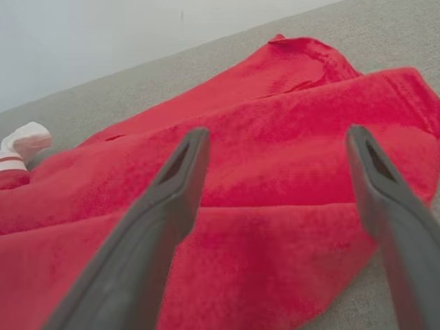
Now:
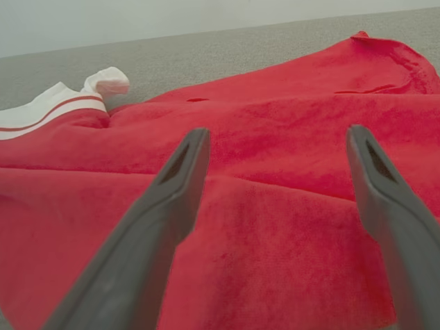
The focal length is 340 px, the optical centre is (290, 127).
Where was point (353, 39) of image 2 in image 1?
[270, 44]
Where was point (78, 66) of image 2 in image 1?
[8, 127]
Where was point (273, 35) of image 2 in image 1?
[200, 55]
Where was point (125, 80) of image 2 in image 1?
[46, 132]
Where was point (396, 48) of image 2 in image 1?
[308, 44]
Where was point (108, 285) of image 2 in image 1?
on the gripper
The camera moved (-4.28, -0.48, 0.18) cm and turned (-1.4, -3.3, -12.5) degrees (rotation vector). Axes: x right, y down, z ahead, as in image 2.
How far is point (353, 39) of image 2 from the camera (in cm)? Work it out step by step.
Match in image 1: (270, 44)
Lens distortion: small
Without the rotation = (270, 44) rotated by (1.4, 3.3, 12.5) degrees = (309, 35)
Disparity in x = 309 - 353 = -44 px
Pixels from centre = 309 - 290 = 19 px
Depth = (focal length * move right - pixels from centre * move ahead) / disparity = (340 * (-4.28) - 19 * 0.18) / (-44) = (-1455.2 - 3.42) / (-44) = -1458.62 / (-44) = 33.2 cm
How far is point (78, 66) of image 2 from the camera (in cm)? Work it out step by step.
Match in image 1: (8, 127)
Lens distortion: too large to triangulate
Depth by eye: about 40.4 cm
